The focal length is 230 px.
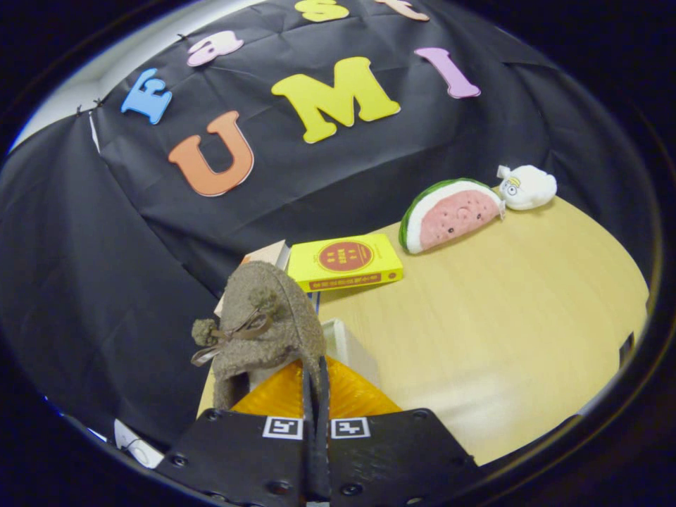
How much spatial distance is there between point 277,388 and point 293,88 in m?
0.845

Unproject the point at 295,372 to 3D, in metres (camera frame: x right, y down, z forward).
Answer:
(-0.024, 0.082, 0.116)

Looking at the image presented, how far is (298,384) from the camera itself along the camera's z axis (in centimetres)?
10.3

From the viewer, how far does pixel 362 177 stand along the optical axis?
74.0cm

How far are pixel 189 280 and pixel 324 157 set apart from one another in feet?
2.660

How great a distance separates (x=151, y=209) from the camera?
2.329 feet

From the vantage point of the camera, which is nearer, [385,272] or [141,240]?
[385,272]

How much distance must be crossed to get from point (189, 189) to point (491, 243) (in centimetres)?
102.3

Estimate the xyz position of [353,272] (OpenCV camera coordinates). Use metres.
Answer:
(0.033, 0.047, 0.496)

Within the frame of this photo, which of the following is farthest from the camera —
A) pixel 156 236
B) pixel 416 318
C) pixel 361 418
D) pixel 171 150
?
pixel 156 236

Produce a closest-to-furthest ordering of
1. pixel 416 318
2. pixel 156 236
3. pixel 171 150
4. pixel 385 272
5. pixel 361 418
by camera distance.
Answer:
pixel 361 418 → pixel 416 318 → pixel 385 272 → pixel 171 150 → pixel 156 236

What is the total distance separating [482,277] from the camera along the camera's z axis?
408 mm

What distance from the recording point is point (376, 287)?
536 millimetres

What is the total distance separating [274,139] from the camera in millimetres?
650

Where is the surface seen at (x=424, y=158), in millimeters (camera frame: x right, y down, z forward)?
(312, -386, 701)

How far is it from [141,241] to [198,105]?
0.667m

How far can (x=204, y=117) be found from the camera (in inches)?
22.06

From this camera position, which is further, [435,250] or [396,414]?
[435,250]

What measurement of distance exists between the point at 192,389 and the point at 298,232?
0.919 meters

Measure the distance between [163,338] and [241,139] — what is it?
0.924 metres

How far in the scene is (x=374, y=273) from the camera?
49.5cm

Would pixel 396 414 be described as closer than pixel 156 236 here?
Yes

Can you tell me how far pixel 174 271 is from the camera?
0.792m
